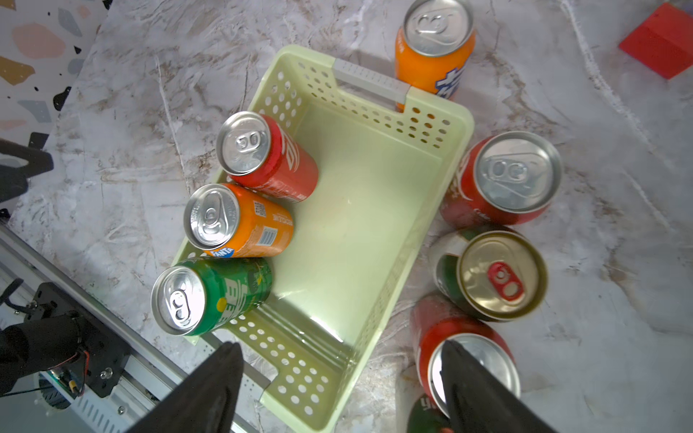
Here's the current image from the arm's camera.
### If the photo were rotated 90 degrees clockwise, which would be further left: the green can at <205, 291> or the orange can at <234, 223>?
the green can

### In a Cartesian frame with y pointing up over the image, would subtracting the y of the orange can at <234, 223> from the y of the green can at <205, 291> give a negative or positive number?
negative

